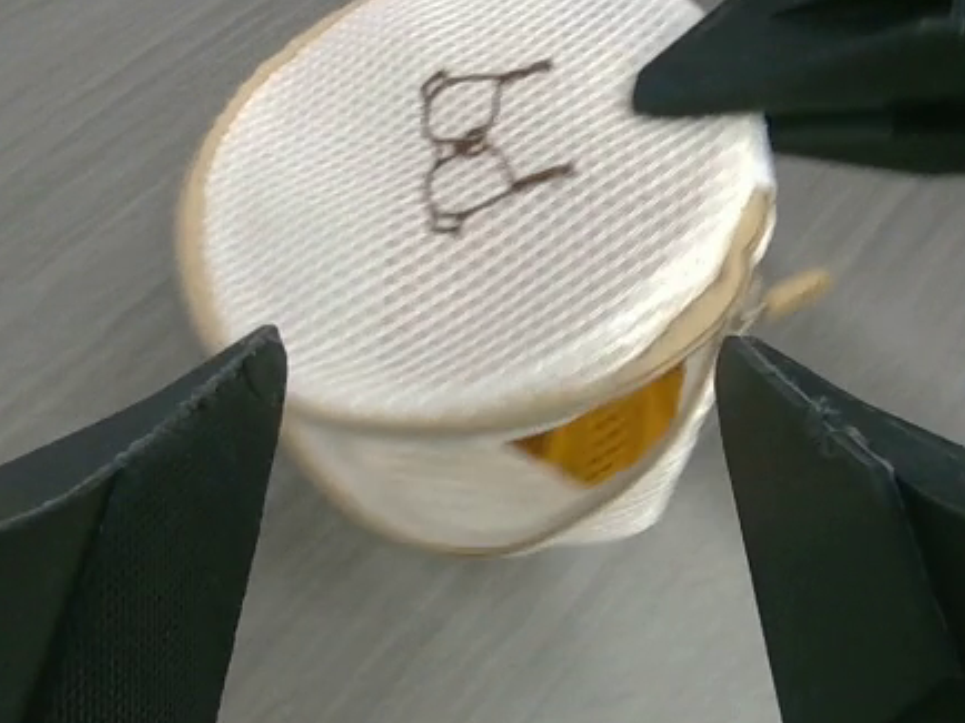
Query: Could a parallel gripper set to 20 cm close around the lid?
[A] Yes
[B] No
Result: A
Query: Quick one: depth of the lid?
[A] 45 cm
[B] 21 cm
Result: B
